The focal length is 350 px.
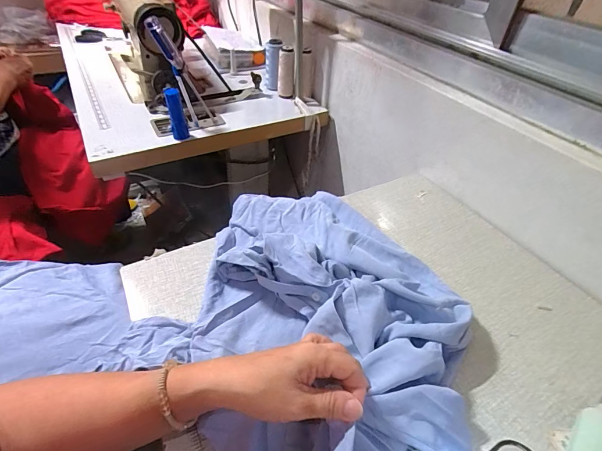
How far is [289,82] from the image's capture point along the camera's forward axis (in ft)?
2.881

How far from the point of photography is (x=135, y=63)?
33.66 inches

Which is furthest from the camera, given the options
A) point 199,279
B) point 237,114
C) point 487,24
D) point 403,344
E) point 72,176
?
point 72,176

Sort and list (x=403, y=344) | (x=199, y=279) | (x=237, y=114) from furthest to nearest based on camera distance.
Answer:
(x=237, y=114) → (x=199, y=279) → (x=403, y=344)

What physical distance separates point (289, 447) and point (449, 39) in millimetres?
654

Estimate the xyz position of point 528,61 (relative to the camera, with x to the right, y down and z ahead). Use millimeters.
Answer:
(341, -246, 524)

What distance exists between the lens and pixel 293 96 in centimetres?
89.5

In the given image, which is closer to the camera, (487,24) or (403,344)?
(403,344)

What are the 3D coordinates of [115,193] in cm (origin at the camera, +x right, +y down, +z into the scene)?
(-54.3, -9.5, 102.4)

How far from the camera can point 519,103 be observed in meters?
0.519

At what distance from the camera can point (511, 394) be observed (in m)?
0.367

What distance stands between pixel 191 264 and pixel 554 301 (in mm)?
487

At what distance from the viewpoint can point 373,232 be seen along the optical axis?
52.2 cm

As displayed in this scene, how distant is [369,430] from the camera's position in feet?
0.980

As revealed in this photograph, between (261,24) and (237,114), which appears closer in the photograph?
(237,114)

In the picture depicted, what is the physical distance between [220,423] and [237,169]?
28.61 inches

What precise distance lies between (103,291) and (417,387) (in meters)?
0.532

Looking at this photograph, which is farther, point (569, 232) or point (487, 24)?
point (487, 24)

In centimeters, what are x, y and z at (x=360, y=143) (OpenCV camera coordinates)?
(13.7, -18.7, 79.9)

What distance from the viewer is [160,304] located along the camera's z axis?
1.402ft

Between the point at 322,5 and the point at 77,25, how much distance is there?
0.909 m

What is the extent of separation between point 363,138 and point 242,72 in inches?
18.18

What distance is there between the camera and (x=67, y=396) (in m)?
0.285
